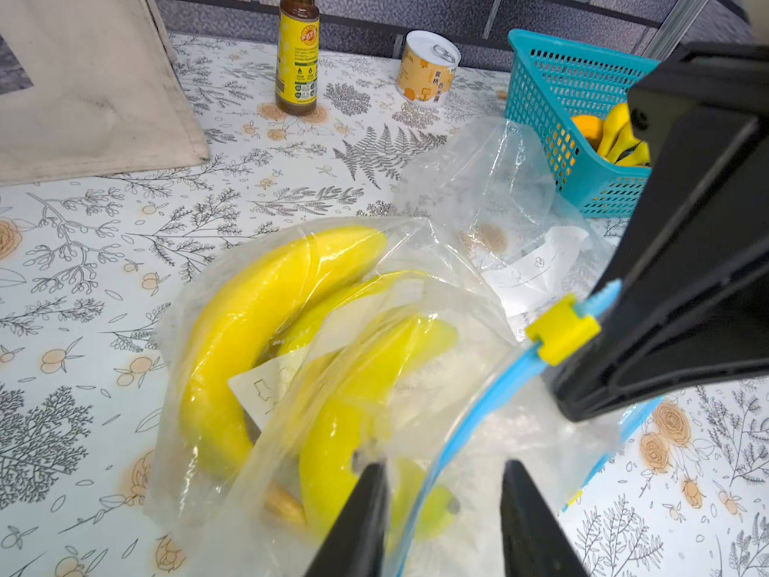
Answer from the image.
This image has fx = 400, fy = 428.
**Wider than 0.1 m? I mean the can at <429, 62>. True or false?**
False.

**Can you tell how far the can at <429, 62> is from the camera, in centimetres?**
50.0 cm.

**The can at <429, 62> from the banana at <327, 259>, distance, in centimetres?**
35.9 cm.

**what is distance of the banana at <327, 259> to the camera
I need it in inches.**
9.0 in.

